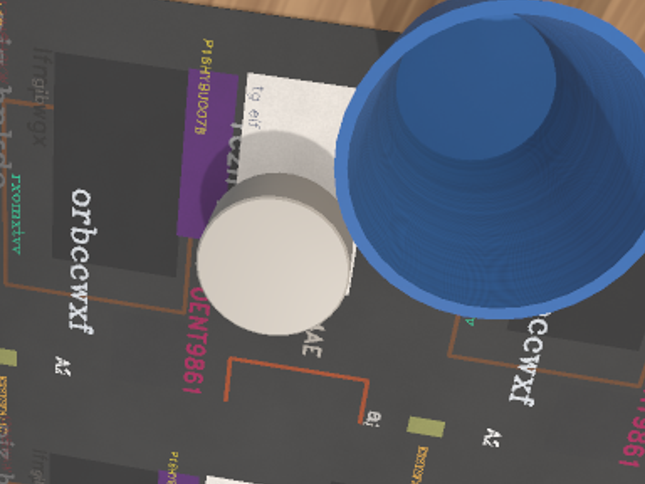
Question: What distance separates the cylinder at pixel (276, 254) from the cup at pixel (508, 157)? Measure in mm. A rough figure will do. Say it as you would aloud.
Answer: Seventy-five millimetres.

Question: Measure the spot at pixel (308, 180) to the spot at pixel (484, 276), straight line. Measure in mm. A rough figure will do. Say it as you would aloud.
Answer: Seventy-nine millimetres.

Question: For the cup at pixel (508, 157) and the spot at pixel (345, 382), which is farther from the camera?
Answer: The spot at pixel (345, 382).

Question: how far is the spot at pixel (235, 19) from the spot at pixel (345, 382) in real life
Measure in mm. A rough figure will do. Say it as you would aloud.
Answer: One hundred thirty millimetres.

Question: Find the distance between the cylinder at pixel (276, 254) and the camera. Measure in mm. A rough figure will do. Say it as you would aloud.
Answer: Two hundred sixty-eight millimetres.

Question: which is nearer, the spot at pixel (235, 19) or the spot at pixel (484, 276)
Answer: The spot at pixel (484, 276).

